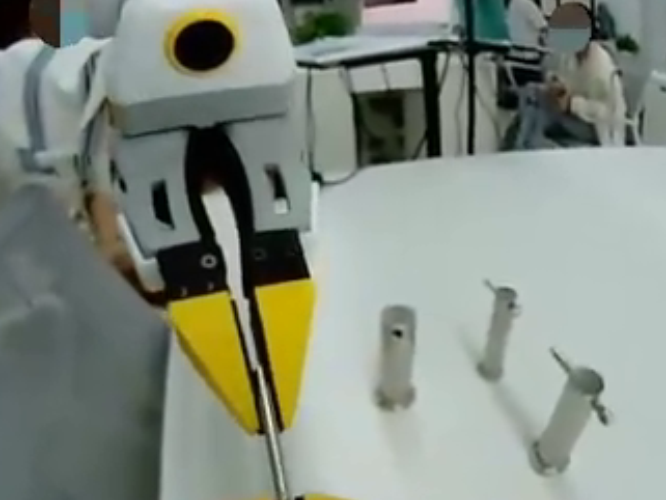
I'd like to know which is nearer the camera: pixel x=573, y=162 or the cotter pin at pixel x=260, y=389. Answer: the cotter pin at pixel x=260, y=389
Give an estimate of the distance between the cotter pin at pixel x=260, y=389 and pixel x=316, y=413. Measure in m. Answer: about 0.137 m
I'd like the distance from the camera to pixel x=335, y=250. Measure in m. Answer: about 0.430 m
How far is pixel x=140, y=214 from pixel x=262, y=494? Measure in m. Answer: about 0.157 m
Looking at this photo, is pixel x=140, y=214 or pixel x=262, y=494 farther from where the picture was taken? Answer: pixel x=262, y=494
